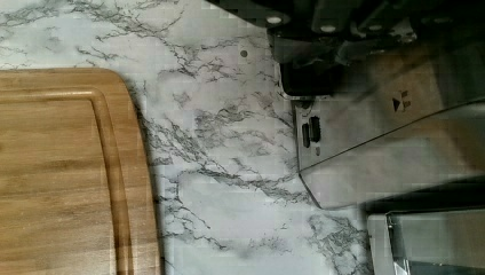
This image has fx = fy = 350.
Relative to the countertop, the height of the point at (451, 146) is fifteen centimetres.
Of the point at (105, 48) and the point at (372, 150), the point at (372, 150) is higher.
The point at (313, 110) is six centimetres above the countertop.
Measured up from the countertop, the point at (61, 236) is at two centimetres.
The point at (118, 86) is two centimetres above the countertop.
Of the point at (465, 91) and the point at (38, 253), the point at (38, 253) is lower.
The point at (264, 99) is zero centimetres above the countertop.
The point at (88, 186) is two centimetres above the countertop.
